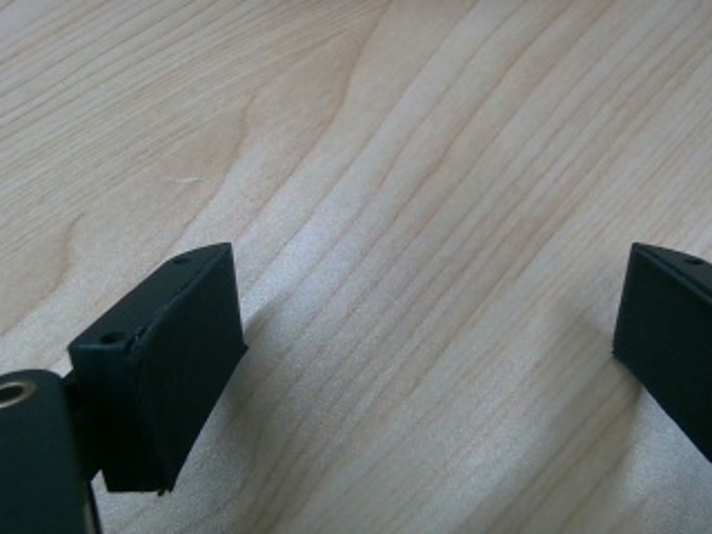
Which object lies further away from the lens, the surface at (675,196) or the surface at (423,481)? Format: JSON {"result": "surface at (675,196)"}
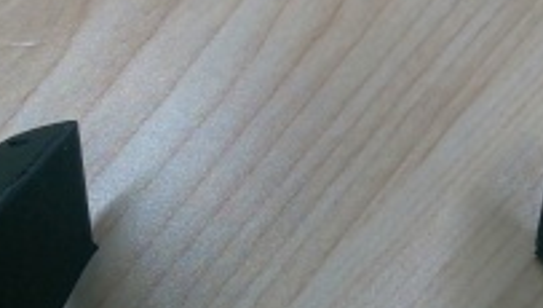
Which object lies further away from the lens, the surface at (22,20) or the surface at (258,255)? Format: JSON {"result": "surface at (22,20)"}
